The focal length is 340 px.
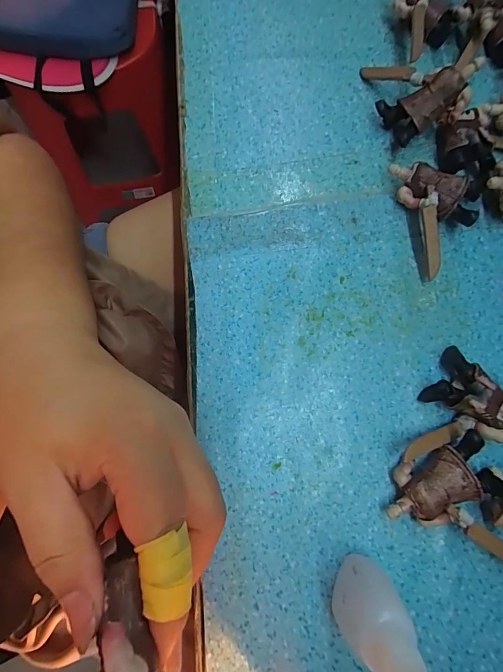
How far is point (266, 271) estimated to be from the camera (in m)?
0.222

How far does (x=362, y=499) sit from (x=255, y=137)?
24.6cm

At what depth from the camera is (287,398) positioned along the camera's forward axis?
0.670 ft

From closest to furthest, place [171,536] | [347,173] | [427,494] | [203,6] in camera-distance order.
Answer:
1. [171,536]
2. [427,494]
3. [347,173]
4. [203,6]

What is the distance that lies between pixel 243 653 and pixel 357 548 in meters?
0.079

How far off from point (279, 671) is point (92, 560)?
0.128m

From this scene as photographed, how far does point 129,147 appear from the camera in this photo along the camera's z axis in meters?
1.030

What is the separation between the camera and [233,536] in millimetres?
189

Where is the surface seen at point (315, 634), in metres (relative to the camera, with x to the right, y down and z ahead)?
(0.034, 0.156, 0.178)

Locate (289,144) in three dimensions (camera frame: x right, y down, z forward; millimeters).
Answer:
(27, -135, 241)

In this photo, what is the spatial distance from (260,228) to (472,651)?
26.5cm

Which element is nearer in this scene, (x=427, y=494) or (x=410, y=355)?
(x=427, y=494)

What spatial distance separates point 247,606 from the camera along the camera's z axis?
0.181 m

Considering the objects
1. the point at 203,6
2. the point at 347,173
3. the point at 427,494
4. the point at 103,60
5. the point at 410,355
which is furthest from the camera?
the point at 103,60

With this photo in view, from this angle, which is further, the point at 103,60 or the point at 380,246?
the point at 103,60

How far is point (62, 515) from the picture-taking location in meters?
0.119

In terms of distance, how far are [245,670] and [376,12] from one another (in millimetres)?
440

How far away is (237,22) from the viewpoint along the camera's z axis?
0.262 metres

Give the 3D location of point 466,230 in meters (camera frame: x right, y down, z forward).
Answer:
(0.144, -0.070, 0.227)

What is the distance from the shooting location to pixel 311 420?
202mm

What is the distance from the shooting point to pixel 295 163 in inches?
9.34

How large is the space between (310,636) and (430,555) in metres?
0.077

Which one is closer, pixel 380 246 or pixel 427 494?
pixel 427 494
